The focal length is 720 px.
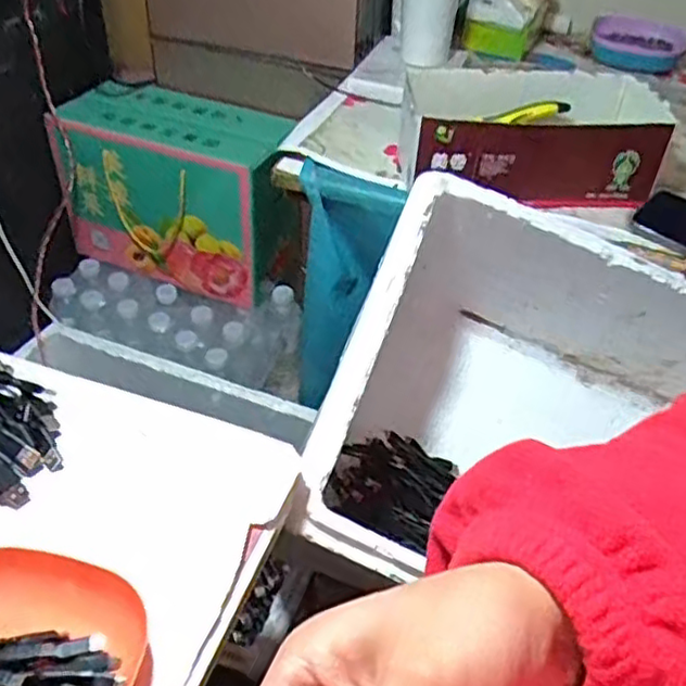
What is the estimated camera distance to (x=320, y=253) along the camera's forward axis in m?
0.840

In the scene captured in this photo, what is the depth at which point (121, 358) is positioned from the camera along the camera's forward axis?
3.264 feet

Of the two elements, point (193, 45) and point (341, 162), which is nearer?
point (341, 162)

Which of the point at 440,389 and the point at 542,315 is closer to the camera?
the point at 542,315

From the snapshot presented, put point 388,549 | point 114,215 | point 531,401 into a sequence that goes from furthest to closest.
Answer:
point 114,215 > point 531,401 > point 388,549

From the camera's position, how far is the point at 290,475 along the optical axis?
1.748ft

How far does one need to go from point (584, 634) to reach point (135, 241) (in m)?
0.958

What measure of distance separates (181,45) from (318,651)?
98.8 centimetres

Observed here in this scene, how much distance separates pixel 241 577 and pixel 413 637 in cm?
25.8

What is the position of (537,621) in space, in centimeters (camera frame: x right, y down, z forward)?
(6.1, 8.8, 22.7)

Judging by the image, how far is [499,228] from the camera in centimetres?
66.6

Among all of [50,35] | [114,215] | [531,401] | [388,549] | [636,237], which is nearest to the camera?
[388,549]

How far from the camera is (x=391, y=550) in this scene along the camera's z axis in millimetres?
522

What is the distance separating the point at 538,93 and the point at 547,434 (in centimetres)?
39.6

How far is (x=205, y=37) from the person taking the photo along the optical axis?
1.022m

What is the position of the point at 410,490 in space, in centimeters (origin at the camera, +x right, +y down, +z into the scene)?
(6.5, 14.0, 68.6)

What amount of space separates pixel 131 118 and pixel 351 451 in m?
0.591

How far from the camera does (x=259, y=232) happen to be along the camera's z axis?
998 mm

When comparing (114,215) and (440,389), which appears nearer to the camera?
(440,389)

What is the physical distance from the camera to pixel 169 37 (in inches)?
40.91

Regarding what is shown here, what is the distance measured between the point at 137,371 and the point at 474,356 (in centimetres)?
46.1

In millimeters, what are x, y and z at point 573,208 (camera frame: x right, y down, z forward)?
(240, -139, 749)

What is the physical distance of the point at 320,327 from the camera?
89.8 centimetres
